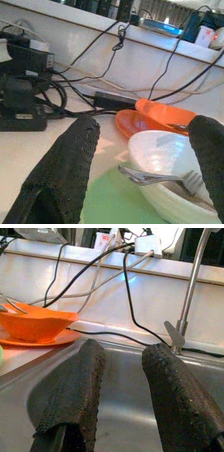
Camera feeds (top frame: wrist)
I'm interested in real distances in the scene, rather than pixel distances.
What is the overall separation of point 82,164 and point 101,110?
0.40m

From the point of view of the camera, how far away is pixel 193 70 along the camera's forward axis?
1.771 ft

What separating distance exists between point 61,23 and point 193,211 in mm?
562

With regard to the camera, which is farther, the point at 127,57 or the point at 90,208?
the point at 127,57

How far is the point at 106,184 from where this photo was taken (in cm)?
22.3

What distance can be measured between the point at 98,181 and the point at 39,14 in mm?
519

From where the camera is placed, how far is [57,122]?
39.1cm

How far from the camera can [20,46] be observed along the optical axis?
0.47 m

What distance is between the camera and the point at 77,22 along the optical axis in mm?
531

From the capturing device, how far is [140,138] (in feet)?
0.84

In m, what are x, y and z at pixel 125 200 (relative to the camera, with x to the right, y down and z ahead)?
(0.015, 0.097, 0.206)

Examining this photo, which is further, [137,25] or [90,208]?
[137,25]

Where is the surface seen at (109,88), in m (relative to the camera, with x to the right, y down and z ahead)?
(-0.008, -0.071, 0.576)

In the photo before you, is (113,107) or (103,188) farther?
(113,107)

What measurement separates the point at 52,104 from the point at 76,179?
38.7 centimetres

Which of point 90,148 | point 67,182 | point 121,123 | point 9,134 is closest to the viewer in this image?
point 67,182

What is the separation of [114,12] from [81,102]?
0.927 feet

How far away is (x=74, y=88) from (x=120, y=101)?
0.14m

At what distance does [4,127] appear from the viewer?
0.32 m

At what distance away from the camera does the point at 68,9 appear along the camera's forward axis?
522 millimetres

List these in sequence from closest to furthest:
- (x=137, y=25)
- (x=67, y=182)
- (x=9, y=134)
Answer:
(x=67, y=182)
(x=9, y=134)
(x=137, y=25)

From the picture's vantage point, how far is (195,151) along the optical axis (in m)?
0.09

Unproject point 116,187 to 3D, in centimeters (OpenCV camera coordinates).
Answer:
(0.6, 8.9, 22.1)
